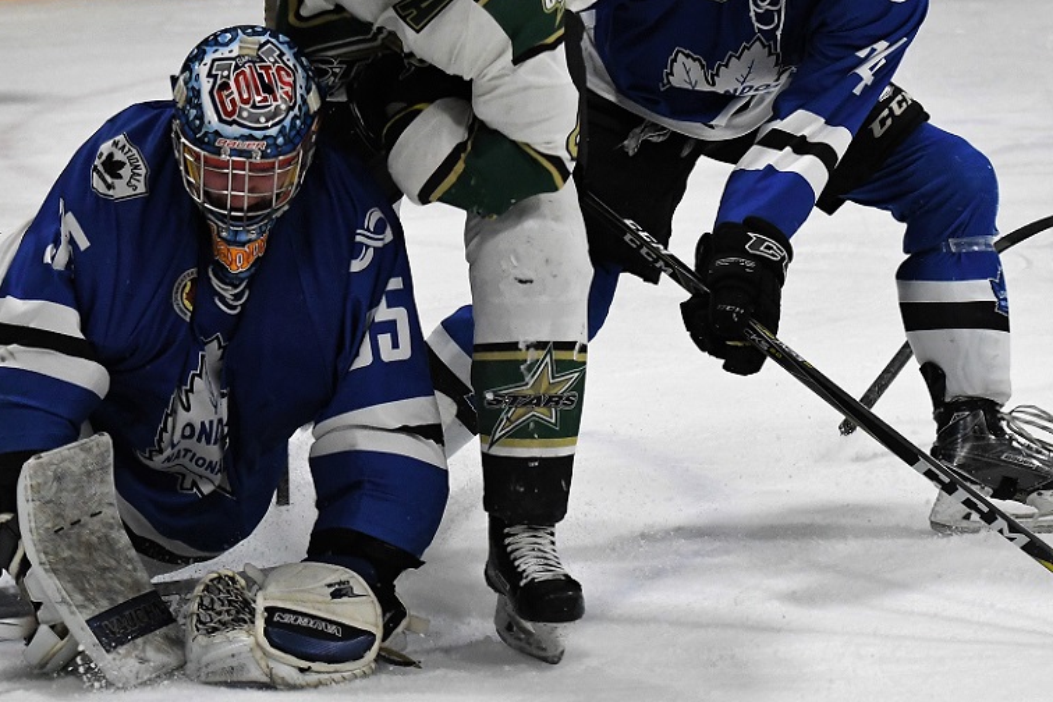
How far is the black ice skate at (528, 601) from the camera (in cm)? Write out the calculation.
Edge pixels: (536, 525), (537, 660)
Physical span ≈ 21.0 cm
Apparent span = sqrt((537 - 536)^2 + (660 - 525)^2) = 135 px
Focal length ≈ 4070 px
Distance = focal length * physical span / apparent span = 4070 * 21.0 / 135 = 633.1 cm
